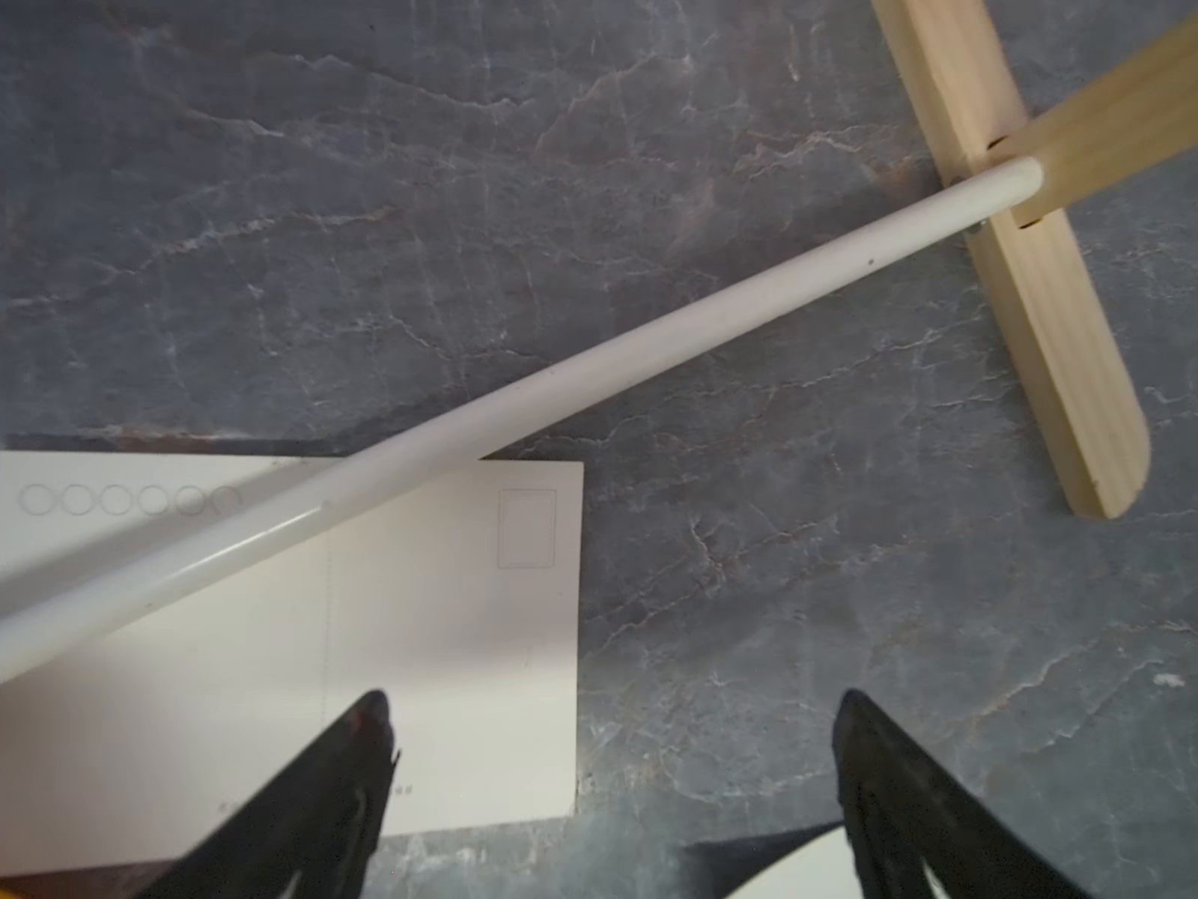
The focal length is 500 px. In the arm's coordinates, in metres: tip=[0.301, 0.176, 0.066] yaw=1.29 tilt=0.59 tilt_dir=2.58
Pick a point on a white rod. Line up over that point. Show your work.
White rod: at (18, 641)
Where the gripper would land: (579, 643)
Error right in the picture ≈ -0.123 m
Error up in the picture ≈ 0.010 m
Picture right, in the arm's axes = (cos(yaw), sin(yaw)) = (cos(1.29), sin(1.29)) = (0.277, 0.961)
Picture up, in the arm's axes = (-sin(yaw), cos(yaw)) = (-0.961, 0.277)
Move = error right * picture right + error up * picture up = -0.123 * (0.277, 0.961) + 0.010 * (-0.961, 0.277) = (-0.044, -0.115) m
New position = tip + move = (0.301, 0.176) + (-0.044, -0.115) = (0.257, 0.061) m
Length of the move = sqrt((-0.044)^2 + (-0.115)^2) = 0.123 m
Lined up before moving (within 0.02 m)? 0.123 >= 0.02, so no
